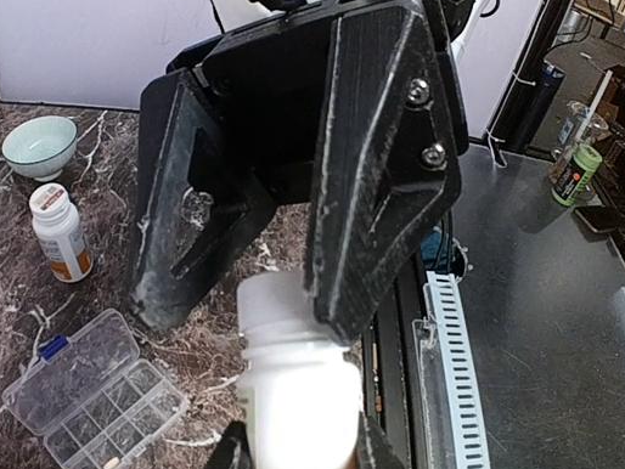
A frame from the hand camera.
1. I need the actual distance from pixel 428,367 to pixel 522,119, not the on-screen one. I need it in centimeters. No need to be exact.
53 cm
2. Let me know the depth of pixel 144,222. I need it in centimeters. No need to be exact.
10 cm
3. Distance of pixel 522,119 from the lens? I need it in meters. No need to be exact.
0.70 m
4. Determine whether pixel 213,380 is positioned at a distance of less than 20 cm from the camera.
no
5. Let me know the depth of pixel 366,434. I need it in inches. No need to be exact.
3 in
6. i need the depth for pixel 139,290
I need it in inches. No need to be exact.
4 in
